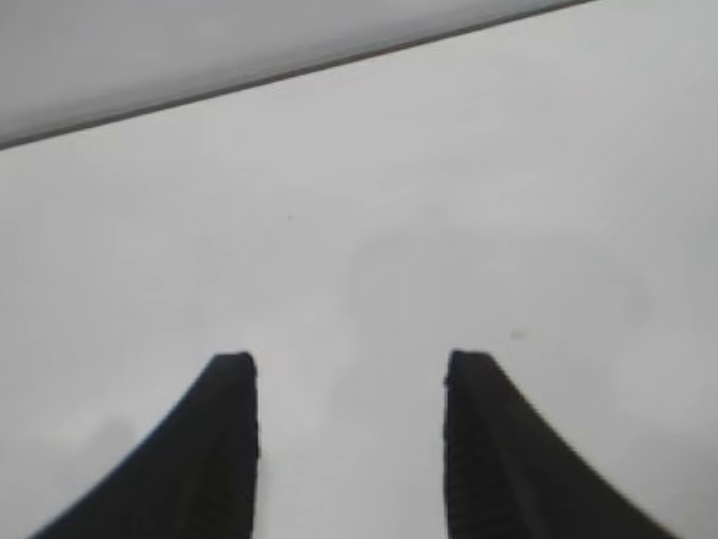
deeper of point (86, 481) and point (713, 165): point (713, 165)
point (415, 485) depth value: 25.8 cm
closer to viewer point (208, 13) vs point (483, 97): point (208, 13)
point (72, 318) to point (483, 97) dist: 15.6 cm
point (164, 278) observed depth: 25.9 cm
